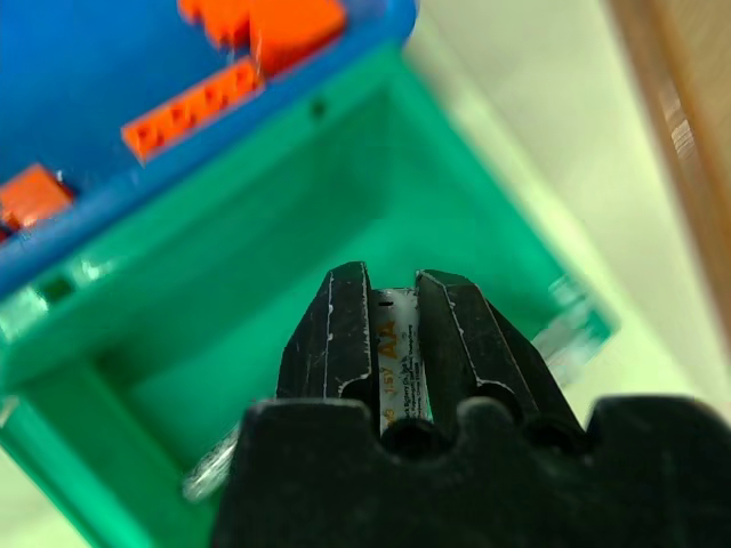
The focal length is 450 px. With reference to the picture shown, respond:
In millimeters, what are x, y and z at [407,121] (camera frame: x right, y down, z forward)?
(14, -45, 135)

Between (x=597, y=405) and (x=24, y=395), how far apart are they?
13.8cm

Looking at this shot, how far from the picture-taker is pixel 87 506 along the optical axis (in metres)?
0.12

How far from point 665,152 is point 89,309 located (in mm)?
257

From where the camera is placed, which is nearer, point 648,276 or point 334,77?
point 334,77

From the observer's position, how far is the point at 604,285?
0.21 m

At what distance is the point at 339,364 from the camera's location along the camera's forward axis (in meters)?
0.07

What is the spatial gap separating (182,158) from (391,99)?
0.06 m

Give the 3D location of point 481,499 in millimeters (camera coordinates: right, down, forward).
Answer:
(13, 25, 49)

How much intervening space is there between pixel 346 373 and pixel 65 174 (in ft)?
0.54

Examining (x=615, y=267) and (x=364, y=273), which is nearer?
(x=364, y=273)

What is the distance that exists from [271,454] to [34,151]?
0.582 ft

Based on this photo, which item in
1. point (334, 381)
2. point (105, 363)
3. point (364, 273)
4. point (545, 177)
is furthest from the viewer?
point (545, 177)

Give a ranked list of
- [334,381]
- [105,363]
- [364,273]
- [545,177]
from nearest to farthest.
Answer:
[334,381]
[364,273]
[105,363]
[545,177]

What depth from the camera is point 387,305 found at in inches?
4.15

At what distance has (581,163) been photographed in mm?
220

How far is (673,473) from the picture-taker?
0.172ft

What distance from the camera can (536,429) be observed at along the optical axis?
65 millimetres

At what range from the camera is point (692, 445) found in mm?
56

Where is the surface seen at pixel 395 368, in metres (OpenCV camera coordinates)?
(0.008, 0.021, 0.097)

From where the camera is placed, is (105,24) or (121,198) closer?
(121,198)

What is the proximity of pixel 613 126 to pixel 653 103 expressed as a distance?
2.4 cm

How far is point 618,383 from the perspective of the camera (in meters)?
0.20
